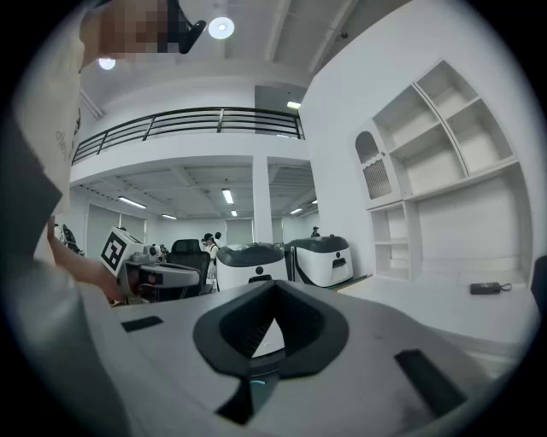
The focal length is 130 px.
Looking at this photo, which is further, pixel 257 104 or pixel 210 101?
pixel 257 104

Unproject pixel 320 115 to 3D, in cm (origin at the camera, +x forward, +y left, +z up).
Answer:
(164.1, -72.1, 154.6)

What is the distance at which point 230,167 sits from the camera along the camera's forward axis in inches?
100.81

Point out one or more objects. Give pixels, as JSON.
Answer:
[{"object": "table", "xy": [444, 303]}]

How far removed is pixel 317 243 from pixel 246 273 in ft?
2.154

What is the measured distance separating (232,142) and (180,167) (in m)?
1.235

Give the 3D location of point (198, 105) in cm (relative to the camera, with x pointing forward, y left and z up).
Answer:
(199.9, 160.9, 233.7)

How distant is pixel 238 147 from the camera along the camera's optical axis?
1840 mm

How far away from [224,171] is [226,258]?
2366 mm

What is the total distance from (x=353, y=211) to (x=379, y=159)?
685 millimetres

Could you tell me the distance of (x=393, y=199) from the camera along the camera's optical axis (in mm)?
639

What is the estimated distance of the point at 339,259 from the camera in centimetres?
105.0

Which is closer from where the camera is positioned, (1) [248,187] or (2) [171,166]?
(2) [171,166]

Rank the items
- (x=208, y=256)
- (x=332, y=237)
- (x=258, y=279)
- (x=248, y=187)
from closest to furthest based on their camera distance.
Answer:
(x=258, y=279)
(x=332, y=237)
(x=208, y=256)
(x=248, y=187)

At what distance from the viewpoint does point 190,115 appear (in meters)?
1.860

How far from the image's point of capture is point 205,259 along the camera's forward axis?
122.7cm

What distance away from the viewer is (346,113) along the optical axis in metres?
1.163

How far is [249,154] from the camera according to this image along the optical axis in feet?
6.114
